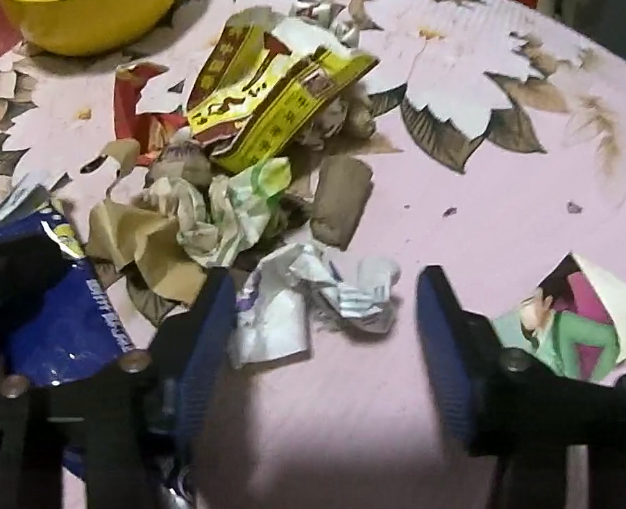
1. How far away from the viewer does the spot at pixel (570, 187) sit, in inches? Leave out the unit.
5.7
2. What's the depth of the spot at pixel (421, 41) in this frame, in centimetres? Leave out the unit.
18.8
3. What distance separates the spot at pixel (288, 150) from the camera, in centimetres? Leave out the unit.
17.4
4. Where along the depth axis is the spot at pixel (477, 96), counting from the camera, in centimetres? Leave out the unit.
17.1
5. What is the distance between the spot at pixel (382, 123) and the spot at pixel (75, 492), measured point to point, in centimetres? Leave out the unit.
18.4
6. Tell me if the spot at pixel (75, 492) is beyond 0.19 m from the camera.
No.
